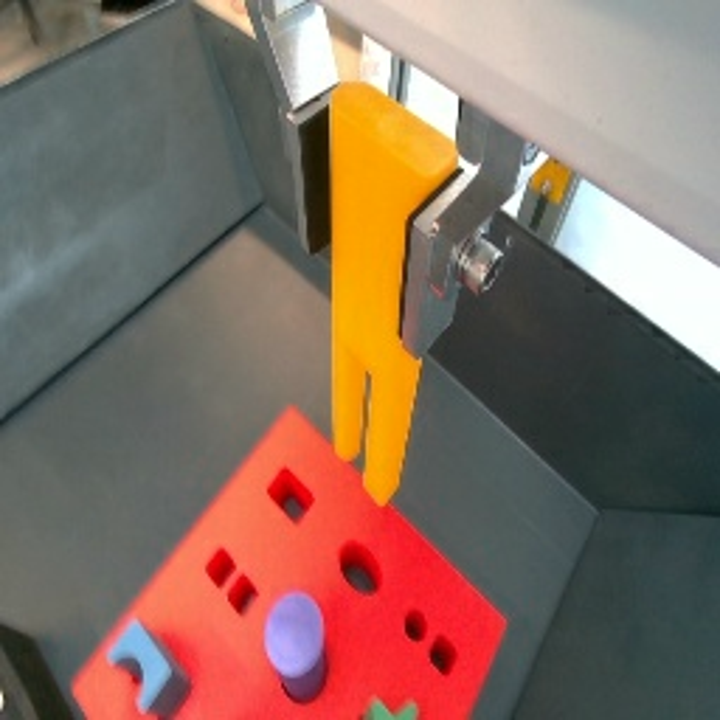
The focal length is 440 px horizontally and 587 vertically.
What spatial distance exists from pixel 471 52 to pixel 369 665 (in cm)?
32.5

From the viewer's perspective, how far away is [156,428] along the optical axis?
17.84 inches

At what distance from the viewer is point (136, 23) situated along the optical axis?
0.505 meters

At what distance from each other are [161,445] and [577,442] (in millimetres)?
413

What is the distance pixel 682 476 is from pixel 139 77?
634 millimetres

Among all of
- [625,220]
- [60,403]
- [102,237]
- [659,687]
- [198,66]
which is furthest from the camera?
[198,66]

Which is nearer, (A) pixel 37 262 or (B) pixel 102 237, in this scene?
(A) pixel 37 262

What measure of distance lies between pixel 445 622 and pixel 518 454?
0.176 metres

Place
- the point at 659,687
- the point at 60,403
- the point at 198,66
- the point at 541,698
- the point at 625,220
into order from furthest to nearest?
the point at 198,66
the point at 60,403
the point at 625,220
the point at 541,698
the point at 659,687

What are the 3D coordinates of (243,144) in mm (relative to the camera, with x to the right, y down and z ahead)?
(-144, -214, 580)

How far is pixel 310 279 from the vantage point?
1.804ft

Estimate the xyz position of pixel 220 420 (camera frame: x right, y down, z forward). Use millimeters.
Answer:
(-137, 48, 460)

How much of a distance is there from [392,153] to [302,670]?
8.06 inches

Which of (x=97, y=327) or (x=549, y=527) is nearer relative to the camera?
(x=549, y=527)

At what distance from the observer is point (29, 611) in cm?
37.4

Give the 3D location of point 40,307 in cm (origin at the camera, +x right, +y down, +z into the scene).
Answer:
(-33.1, -4.2, 46.2)

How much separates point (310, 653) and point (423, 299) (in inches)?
7.06

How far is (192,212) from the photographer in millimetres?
548

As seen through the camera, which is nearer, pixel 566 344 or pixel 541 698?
pixel 541 698

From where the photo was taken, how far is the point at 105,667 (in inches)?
12.39

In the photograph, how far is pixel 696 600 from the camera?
1.065 feet

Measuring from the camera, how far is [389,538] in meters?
0.364

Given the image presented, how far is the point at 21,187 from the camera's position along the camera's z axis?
0.453 m
